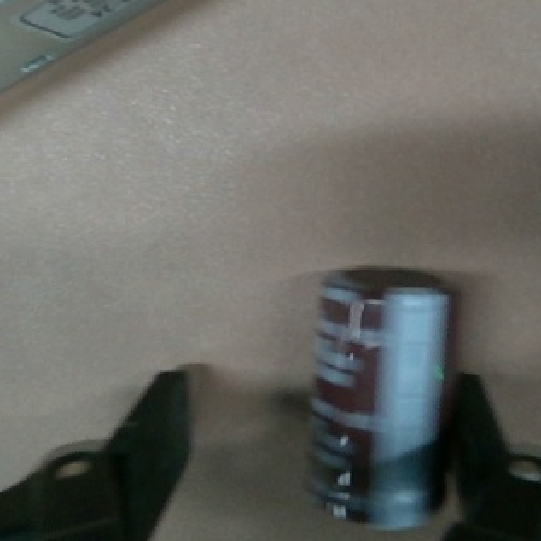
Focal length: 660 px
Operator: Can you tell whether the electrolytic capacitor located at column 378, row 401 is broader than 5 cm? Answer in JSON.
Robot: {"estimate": false}
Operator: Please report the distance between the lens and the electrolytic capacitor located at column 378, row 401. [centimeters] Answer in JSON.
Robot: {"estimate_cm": 13.2}
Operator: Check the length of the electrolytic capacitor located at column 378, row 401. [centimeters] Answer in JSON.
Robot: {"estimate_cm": 5.2}
